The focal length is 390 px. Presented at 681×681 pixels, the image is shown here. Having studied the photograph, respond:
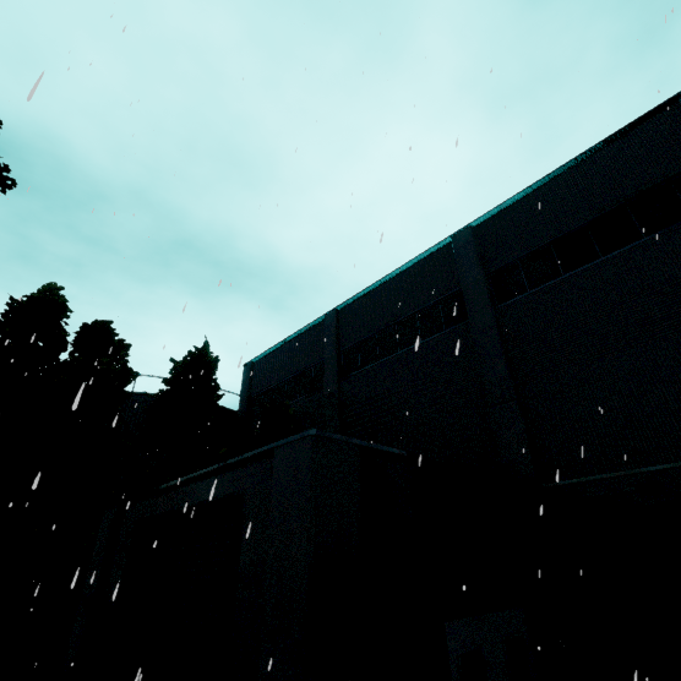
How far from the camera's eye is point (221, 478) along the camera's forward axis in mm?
7657

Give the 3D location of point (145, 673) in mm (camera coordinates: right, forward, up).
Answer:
(-3765, 7953, -6424)

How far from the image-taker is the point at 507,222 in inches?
569

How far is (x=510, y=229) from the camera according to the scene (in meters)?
14.2

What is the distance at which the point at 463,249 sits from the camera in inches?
604

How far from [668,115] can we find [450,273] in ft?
26.8

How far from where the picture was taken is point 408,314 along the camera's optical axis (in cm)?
1672

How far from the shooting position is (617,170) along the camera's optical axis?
11.9 meters

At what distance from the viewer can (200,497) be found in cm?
800

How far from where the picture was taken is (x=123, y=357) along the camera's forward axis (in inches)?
654

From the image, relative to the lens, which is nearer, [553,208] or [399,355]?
[553,208]

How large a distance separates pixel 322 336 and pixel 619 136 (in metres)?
14.7

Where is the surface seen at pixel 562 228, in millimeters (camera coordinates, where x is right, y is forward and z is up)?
(7445, 12693, 3757)

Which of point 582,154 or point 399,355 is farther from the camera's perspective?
point 399,355

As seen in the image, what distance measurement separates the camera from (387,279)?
18.5 meters

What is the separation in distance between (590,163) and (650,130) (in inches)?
67.9

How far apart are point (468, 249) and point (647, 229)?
227 inches

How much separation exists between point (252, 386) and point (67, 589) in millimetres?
12771

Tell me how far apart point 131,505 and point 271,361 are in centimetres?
1385

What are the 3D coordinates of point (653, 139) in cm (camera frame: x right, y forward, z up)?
(959, 1142, 618)
